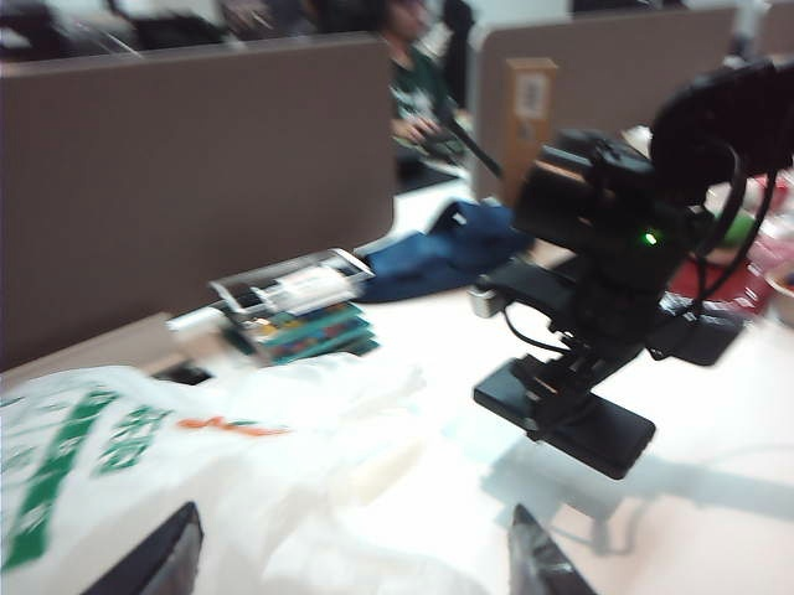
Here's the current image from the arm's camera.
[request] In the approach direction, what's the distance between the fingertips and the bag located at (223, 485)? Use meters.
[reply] Approx. 0.137 m
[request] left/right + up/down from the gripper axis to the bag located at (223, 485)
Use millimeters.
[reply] Left 84 mm; down 139 mm
